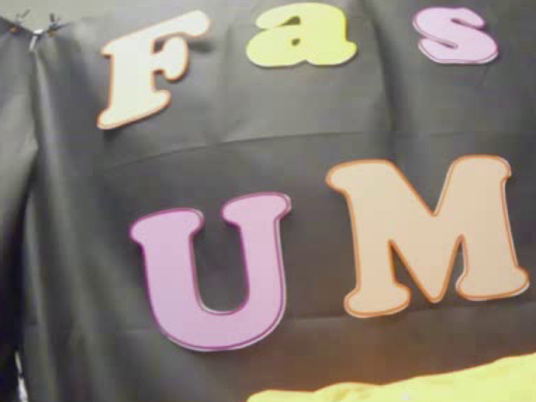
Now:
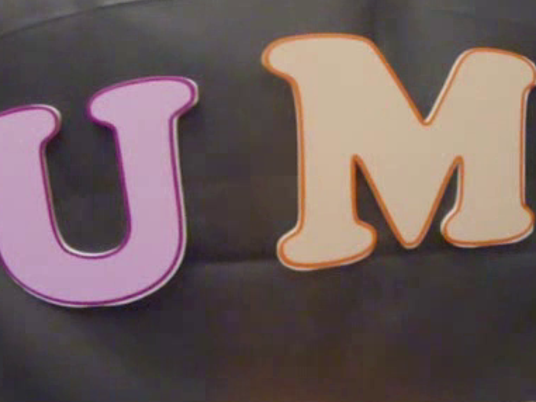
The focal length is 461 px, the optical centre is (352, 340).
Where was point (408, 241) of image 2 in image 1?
[433, 297]
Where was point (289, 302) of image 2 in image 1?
[355, 344]
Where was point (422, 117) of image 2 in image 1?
[431, 211]
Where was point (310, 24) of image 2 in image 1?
[352, 153]
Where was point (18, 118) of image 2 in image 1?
[173, 217]
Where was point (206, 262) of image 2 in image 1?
[297, 317]
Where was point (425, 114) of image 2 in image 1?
[433, 208]
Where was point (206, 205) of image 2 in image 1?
[297, 278]
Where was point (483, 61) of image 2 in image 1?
[468, 165]
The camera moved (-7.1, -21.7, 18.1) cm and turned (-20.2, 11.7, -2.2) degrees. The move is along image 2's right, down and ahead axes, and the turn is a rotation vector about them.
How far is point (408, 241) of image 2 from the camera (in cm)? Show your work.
Match in image 1: (433, 297)
Lens distortion: too large to triangulate
Estimated depth ≈ 54.5 cm
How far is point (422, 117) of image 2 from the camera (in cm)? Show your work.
Match in image 1: (431, 211)
Lens distortion: too large to triangulate
Estimated depth ≈ 47.8 cm
